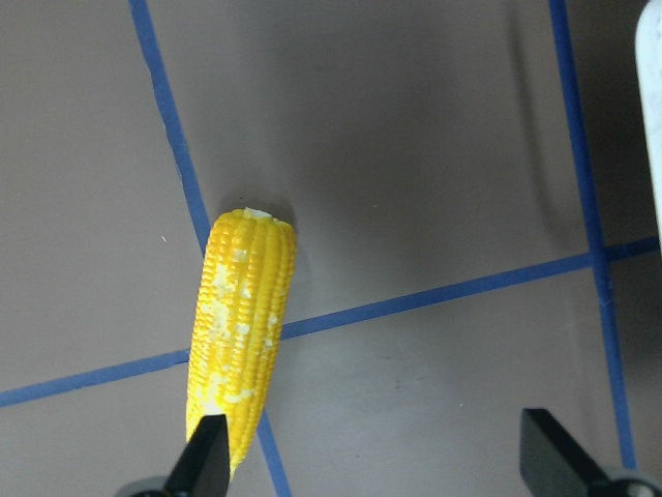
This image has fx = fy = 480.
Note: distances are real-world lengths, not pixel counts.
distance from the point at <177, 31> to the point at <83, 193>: 11.2 cm
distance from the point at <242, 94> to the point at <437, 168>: 12.6 cm
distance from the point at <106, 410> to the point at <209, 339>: 11.5 cm
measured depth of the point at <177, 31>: 27.8 cm
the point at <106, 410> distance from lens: 31.8 cm
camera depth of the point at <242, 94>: 28.6 cm
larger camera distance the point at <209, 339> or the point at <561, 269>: the point at <561, 269>
